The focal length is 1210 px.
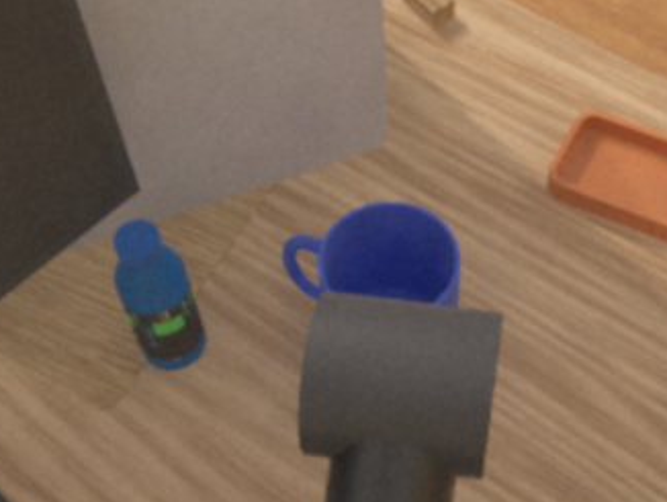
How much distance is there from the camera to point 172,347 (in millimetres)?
830

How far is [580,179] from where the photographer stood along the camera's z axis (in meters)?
0.926

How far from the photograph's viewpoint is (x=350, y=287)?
862mm

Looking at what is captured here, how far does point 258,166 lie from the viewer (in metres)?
0.923

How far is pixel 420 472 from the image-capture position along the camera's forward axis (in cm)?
54.5

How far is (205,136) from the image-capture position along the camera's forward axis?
0.874 m

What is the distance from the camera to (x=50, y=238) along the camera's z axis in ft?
2.517

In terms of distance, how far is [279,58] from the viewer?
2.754 ft

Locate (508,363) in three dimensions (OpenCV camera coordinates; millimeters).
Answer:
(123, 79, 846)

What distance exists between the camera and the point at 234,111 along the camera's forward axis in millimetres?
865
